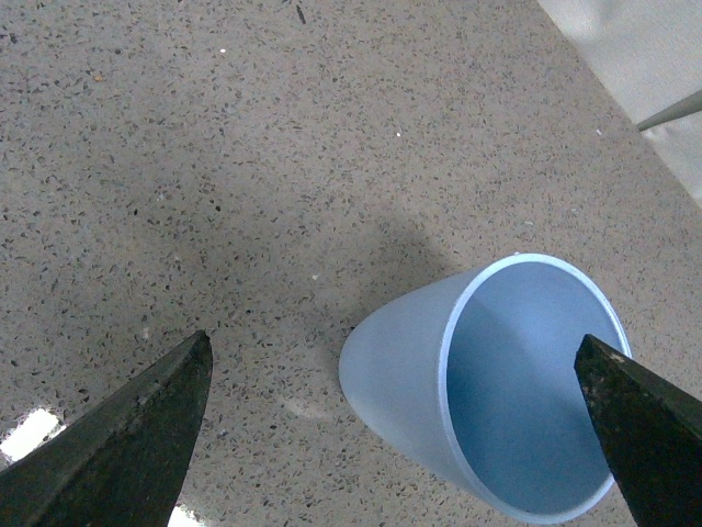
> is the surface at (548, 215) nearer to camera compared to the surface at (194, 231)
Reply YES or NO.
NO
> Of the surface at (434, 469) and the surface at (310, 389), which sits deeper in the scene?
the surface at (310, 389)
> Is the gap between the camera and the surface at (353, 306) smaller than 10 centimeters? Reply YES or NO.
NO
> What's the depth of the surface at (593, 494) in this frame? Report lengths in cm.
13 centimeters
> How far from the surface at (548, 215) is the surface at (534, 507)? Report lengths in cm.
22 centimeters
